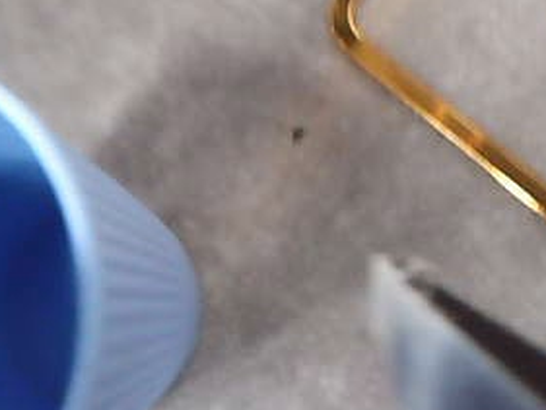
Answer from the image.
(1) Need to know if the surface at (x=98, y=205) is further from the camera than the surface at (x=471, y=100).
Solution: no
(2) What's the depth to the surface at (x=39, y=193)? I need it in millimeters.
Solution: 221
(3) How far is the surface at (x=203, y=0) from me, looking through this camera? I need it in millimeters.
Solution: 231
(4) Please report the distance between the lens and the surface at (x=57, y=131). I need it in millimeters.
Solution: 235
